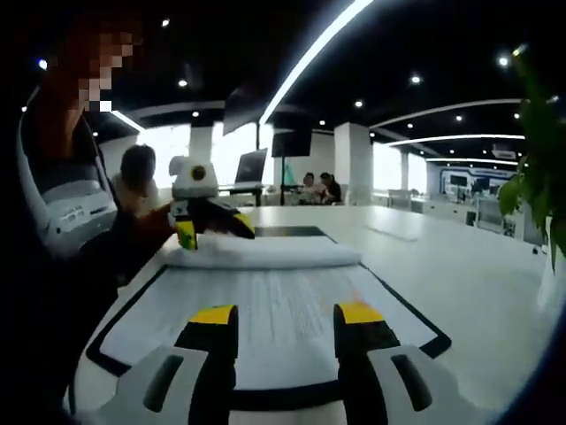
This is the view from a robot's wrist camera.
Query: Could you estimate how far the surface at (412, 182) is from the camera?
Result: 524.4 cm or so.
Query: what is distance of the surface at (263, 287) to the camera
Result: Estimated at 22.6 cm.
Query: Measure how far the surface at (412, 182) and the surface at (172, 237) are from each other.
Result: They're about 677.7 cm apart.
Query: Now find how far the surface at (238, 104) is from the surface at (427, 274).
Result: The distance is about 143.6 cm.
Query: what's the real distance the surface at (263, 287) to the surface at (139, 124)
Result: It's about 570.0 cm.
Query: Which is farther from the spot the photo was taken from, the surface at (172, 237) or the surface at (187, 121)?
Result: The surface at (187, 121), I'd say.
